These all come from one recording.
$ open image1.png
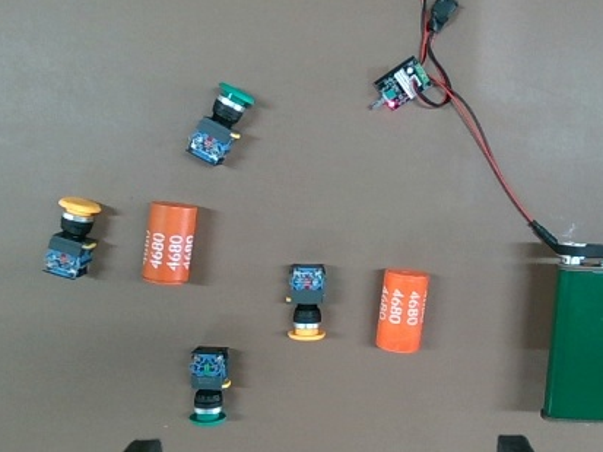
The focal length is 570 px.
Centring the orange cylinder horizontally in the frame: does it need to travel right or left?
left
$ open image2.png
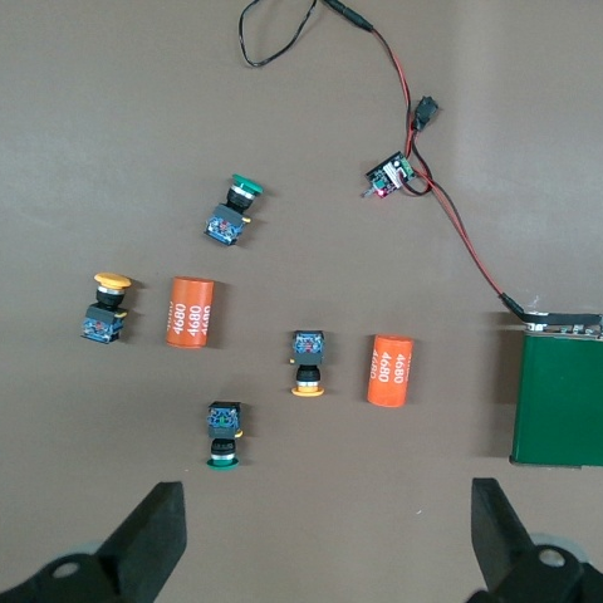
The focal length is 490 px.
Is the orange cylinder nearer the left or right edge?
right
